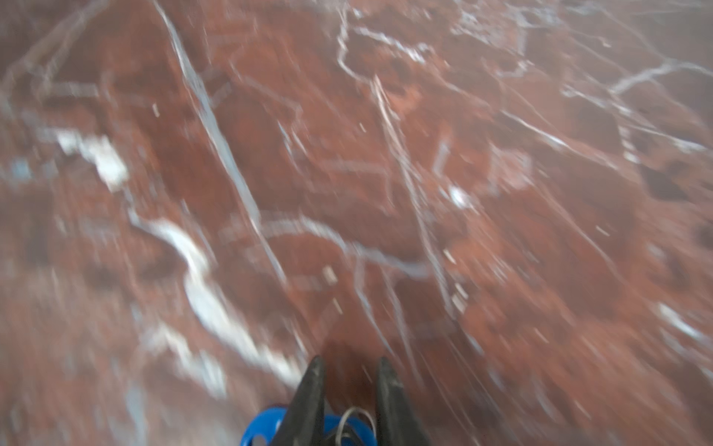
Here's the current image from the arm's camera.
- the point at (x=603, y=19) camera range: 213 millimeters
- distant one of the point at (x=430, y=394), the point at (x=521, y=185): the point at (x=521, y=185)
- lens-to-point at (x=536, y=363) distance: 106 millimeters
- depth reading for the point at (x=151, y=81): 149 millimeters
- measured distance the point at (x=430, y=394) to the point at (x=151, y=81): 212 millimeters
